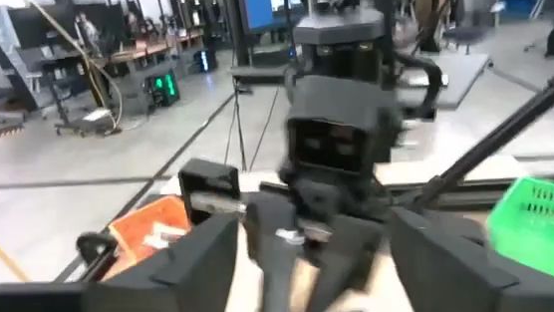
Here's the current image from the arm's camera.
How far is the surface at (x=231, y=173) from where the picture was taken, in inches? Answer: Estimated at 7.8 inches.
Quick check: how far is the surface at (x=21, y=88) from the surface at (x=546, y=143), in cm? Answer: Best guess: 638.1 centimeters.
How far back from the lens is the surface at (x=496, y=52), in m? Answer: Roughly 4.489 meters from the viewpoint.
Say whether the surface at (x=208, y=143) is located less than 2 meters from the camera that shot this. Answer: No.
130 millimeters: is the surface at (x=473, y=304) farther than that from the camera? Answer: No.
